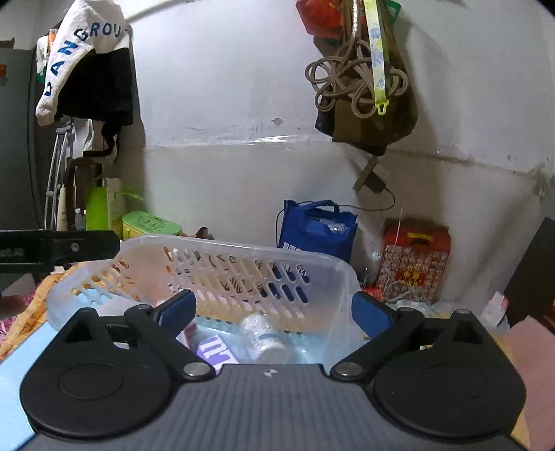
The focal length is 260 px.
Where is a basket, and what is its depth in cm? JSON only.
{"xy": [305, 291], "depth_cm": 28.9}
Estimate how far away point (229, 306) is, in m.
0.322
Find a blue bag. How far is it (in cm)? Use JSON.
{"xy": [309, 227], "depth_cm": 81.2}
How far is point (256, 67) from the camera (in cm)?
81.1
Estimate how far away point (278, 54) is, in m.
0.776
